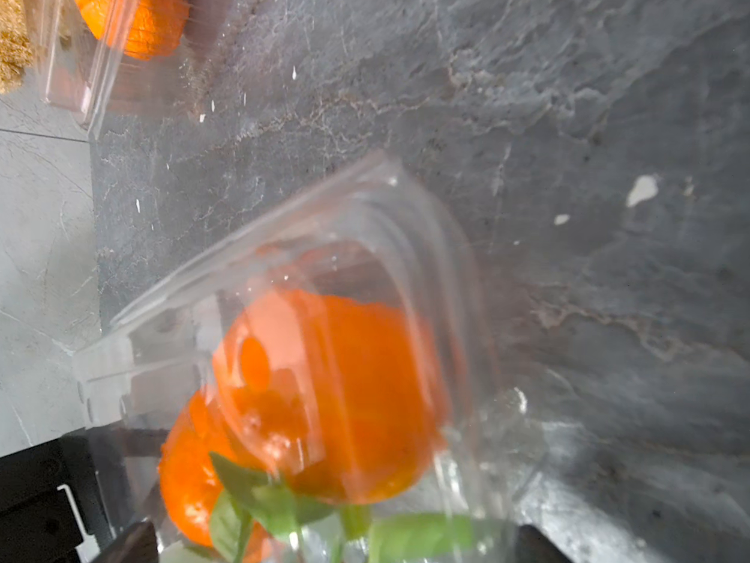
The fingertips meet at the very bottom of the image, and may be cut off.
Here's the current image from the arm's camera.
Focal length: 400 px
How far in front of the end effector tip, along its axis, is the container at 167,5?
18.2 centimeters.
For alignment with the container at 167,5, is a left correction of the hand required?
Yes
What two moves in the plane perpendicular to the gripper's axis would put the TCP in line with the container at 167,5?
Left by 8.7 centimeters / up by 12.6 centimeters.
